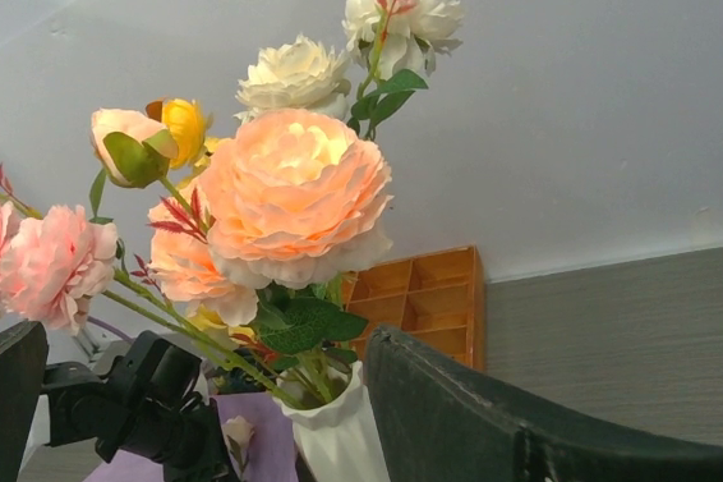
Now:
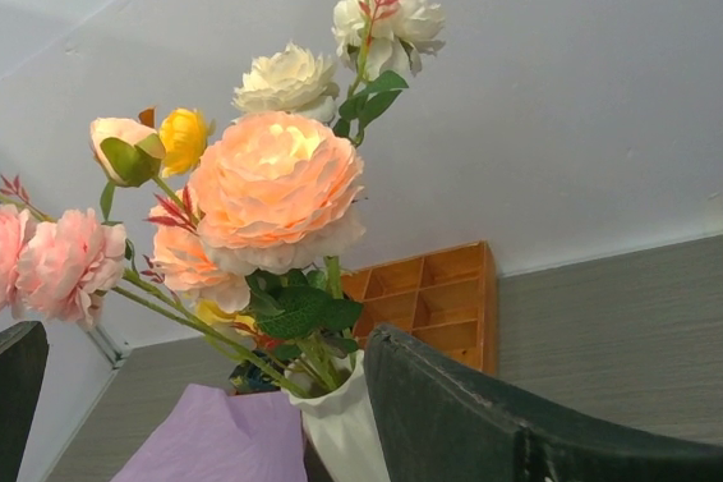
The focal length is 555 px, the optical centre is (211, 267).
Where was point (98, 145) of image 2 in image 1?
[101, 139]
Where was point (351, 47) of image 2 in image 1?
[363, 43]
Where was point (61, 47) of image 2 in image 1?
[47, 28]
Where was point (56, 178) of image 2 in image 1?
[37, 164]
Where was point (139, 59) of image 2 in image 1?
[129, 44]
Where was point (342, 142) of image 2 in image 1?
[368, 146]
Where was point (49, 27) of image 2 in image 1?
[34, 6]
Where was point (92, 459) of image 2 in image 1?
[67, 456]
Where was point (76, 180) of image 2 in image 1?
[57, 168]
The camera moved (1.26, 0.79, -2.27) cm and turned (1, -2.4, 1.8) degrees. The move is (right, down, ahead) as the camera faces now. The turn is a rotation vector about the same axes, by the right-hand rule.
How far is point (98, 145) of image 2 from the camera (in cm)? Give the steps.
In image 1: (101, 139)
Lens distortion: small
Without the rotation = (101, 139) rotated by (-1, 2.4, -1.8) degrees = (122, 153)
Disparity in x = 122 - 98 = 24 px
Pixels from centre = 122 - 211 = -89 px
Depth = (focal length × move right - pixels from centre × move ahead) / disparity = (555 × 1.26 - (-89) × (-2.27)) / 24 = (699.3 - 202.03) / 24 = 497.27 / 24 = 20.7 cm
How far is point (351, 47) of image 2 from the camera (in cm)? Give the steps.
In image 1: (363, 43)
Lens distortion: small
Without the rotation = (363, 43) rotated by (-1, 2.4, -1.8) degrees = (380, 47)
Disparity in x = 380 - 351 = 29 px
Pixels from centre = 380 - 211 = 169 px
Depth = (focal length × move right - pixels from centre × move ahead) / disparity = (555 × 1.26 - 169 × (-2.27)) / 29 = (699.3 - (-383.63)) / 29 = 1082.93 / 29 = 37.3 cm
